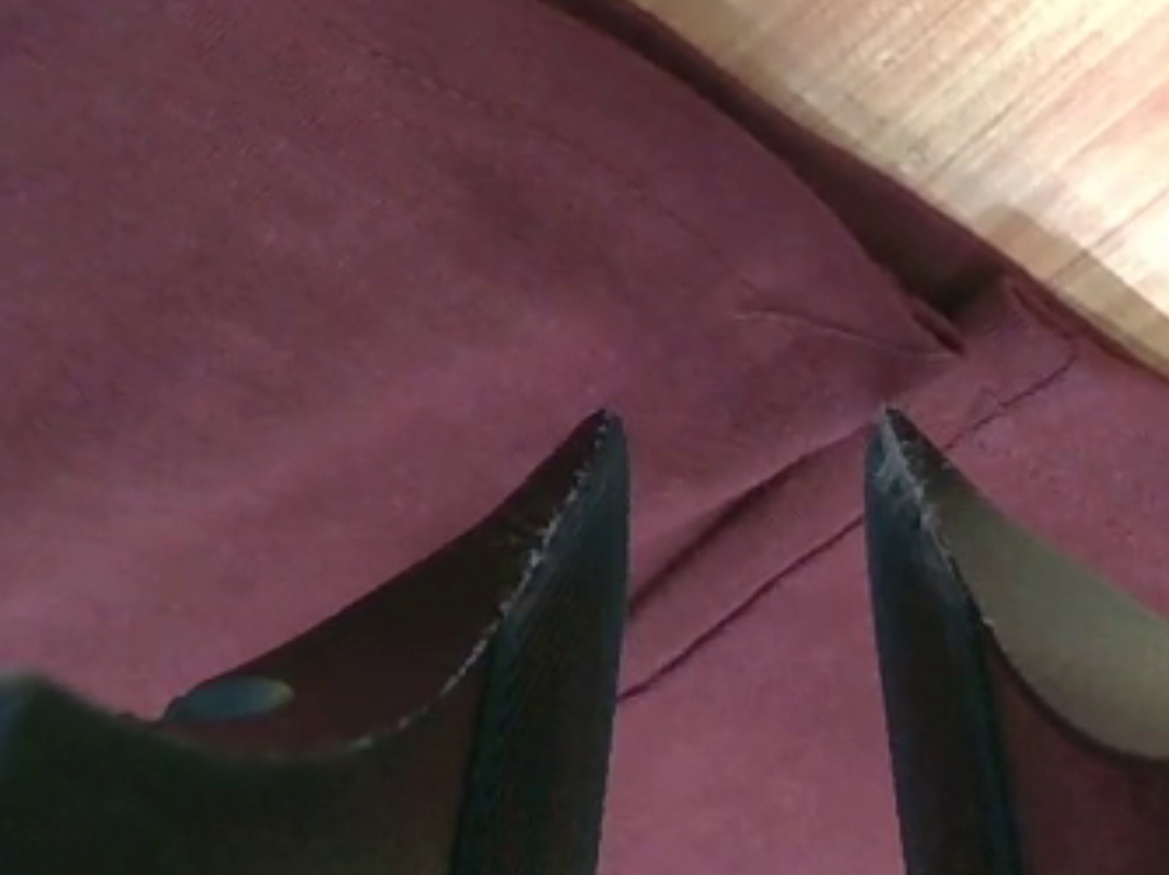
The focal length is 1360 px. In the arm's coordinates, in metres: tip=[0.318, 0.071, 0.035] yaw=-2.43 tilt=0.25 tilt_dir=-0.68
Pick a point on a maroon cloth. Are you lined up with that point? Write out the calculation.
Maroon cloth: pixel (218, 197)
Where the gripper would land: (754, 384)
Gap right in the image ~ -0.059 m
Gap up in the image ~ 0.024 m
Image right, in the arm's axes = (cos(yaw), sin(yaw)) = (cos(-2.43), sin(-2.43)) = (-0.757, -0.653)
Image up, in the arm's axes = (-sin(yaw), cos(yaw)) = (0.653, -0.757)
Move = gap right * image right + gap up * image up = -0.059 * (-0.757, -0.653) + 0.024 * (0.653, -0.757) = (0.060, 0.020) m
New position = tip + move = (0.318, 0.071) + (0.060, 0.020) = (0.378, 0.091) m
Length of the move = sqrt(0.060**2 + 0.020**2) = 0.063 m
Lined up (within 0.02 m)? 0.063 >= 0.02, so no
